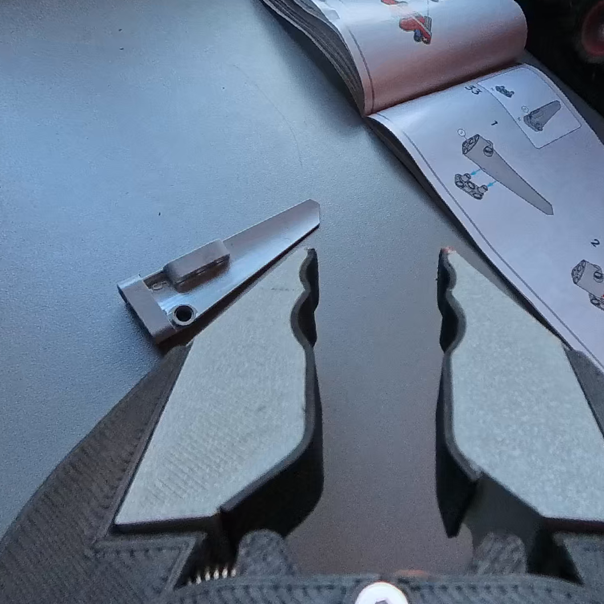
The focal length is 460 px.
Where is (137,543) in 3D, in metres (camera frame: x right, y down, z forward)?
(-0.020, 0.032, 0.065)

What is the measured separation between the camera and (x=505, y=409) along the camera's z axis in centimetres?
7.5

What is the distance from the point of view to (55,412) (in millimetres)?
158

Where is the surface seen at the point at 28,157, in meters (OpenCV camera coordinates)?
(-0.103, -0.056, 0.200)

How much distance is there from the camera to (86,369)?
165 millimetres

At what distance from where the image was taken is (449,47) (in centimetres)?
23.8

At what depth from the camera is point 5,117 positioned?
207 mm

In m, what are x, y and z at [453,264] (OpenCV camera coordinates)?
(0.042, -0.010, 0.118)

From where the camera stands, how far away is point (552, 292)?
0.643ft

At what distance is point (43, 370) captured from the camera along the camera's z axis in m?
0.16

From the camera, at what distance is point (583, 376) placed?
0.260 feet

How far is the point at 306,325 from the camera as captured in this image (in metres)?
0.11

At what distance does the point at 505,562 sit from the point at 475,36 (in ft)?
0.90
